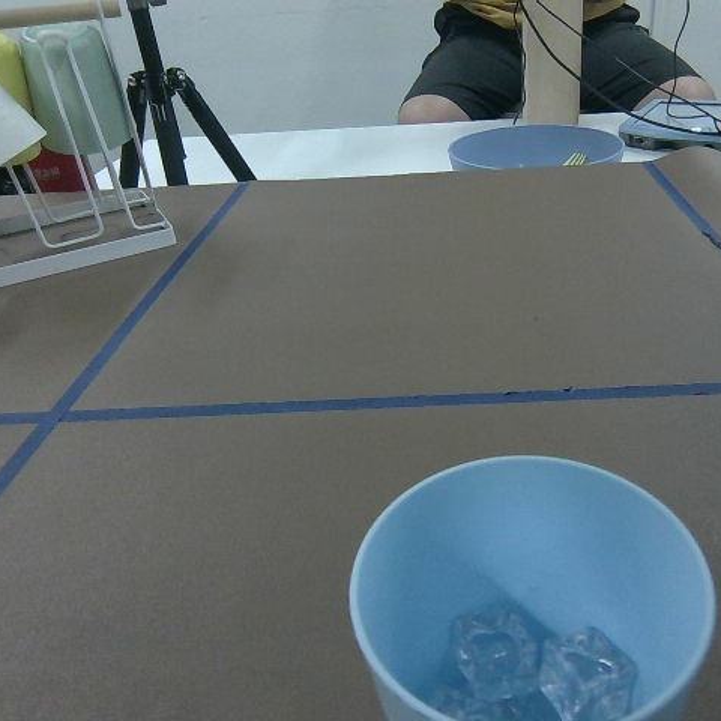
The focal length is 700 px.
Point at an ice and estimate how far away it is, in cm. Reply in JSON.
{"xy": [586, 676], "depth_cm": 18.9}
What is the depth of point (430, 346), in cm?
40.7
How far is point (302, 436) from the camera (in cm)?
34.1
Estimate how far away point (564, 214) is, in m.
0.58
